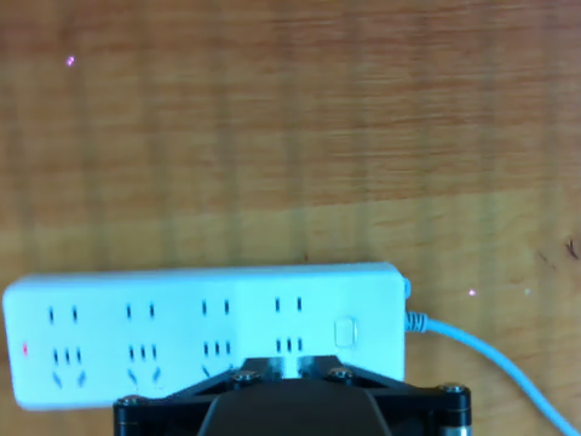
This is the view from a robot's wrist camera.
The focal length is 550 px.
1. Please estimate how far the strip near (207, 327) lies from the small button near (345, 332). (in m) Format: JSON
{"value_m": 0.080}
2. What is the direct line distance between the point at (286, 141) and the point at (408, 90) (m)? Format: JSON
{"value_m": 0.078}
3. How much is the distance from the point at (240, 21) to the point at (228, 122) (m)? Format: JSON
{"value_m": 0.057}
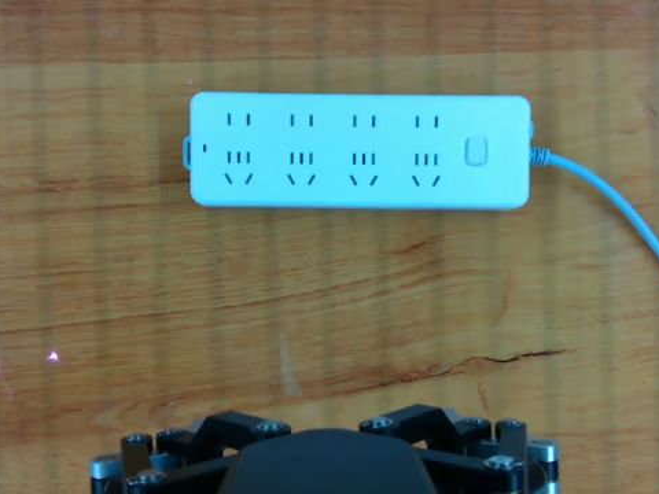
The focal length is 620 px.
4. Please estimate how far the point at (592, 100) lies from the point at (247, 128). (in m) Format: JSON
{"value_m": 0.243}
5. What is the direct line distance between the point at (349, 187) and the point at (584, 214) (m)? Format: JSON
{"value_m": 0.171}
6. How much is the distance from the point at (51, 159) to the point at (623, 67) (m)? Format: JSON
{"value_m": 0.407}
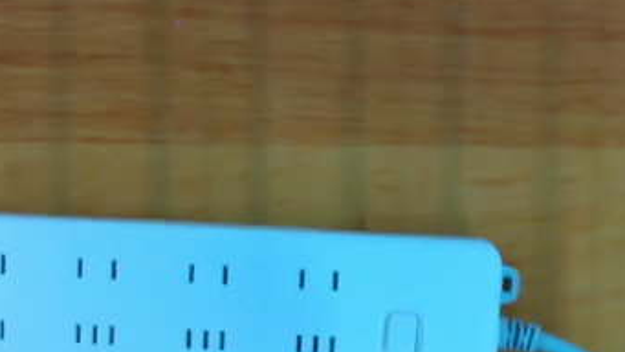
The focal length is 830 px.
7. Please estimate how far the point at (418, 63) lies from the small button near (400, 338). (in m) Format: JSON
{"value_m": 0.110}
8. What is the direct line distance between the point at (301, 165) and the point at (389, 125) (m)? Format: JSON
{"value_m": 0.039}
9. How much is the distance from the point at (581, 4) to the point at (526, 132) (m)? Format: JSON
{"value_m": 0.055}
